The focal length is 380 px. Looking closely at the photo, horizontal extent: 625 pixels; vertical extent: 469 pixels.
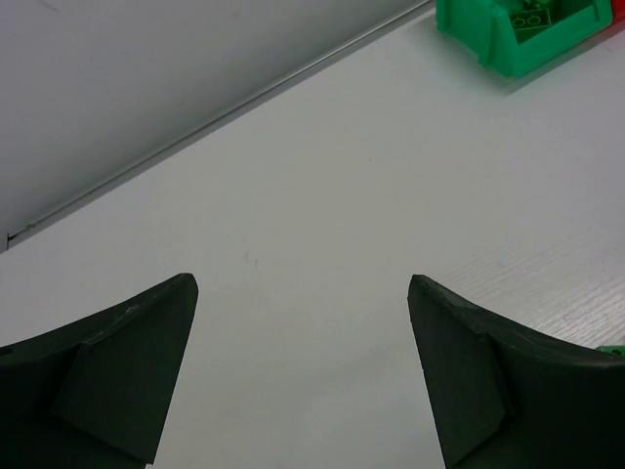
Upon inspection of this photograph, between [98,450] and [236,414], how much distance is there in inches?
11.45

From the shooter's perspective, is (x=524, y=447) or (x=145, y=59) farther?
(x=145, y=59)

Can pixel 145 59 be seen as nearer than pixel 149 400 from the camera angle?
No

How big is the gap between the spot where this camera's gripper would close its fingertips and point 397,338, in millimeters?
223

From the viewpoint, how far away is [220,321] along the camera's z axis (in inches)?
15.79

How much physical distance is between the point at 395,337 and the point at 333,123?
0.28 m

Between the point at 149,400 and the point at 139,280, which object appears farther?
the point at 139,280

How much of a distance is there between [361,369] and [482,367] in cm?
27.1

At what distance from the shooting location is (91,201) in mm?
569

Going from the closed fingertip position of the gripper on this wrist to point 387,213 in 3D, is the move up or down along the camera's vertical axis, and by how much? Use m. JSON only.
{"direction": "up", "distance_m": 0.044}

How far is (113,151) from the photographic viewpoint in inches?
22.94

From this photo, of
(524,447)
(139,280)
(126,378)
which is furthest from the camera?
(139,280)

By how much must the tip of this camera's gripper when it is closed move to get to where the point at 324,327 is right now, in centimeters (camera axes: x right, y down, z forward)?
(1.5, 6.8, 21.7)

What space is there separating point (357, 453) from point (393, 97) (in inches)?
15.82

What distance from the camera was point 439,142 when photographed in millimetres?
431

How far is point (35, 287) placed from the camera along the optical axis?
0.50m

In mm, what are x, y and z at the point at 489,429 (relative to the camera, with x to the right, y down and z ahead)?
(37, 40, 80)

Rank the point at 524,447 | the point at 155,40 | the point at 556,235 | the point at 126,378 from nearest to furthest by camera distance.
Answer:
the point at 524,447 → the point at 126,378 → the point at 556,235 → the point at 155,40

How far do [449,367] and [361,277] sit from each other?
10.91 inches

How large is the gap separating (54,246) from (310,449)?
1.475 ft

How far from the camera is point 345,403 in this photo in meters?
0.33

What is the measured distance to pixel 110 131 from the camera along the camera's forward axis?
55.8 cm

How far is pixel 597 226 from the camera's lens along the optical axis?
0.34 metres

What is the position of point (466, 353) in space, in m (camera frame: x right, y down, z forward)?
(0.037, 0.028, 0.092)

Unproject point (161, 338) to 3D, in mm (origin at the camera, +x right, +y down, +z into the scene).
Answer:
(-48, 31, 118)

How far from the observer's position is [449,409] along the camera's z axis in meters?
0.10

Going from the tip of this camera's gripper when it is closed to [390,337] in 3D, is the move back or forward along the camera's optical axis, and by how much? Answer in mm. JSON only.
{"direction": "forward", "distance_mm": 196}
